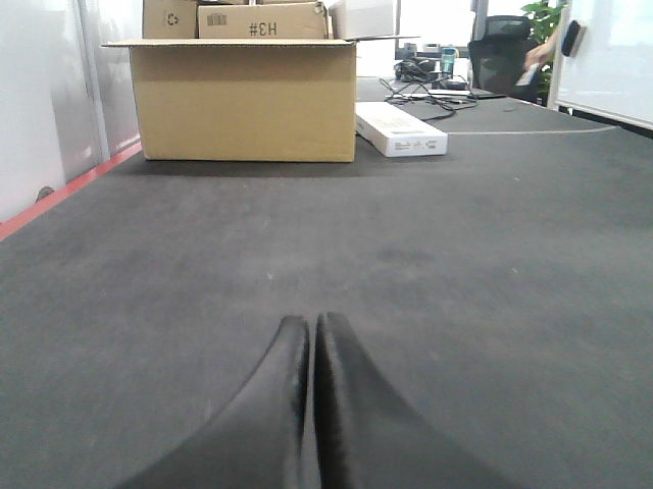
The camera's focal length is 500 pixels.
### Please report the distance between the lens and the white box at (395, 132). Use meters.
Approx. 1.121 m.

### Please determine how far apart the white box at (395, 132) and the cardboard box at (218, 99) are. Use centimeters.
Approx. 39.1 cm.

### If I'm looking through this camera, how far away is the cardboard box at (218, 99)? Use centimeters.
Approx. 100.6 cm.

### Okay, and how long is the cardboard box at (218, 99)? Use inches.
Approx. 17.1 in.

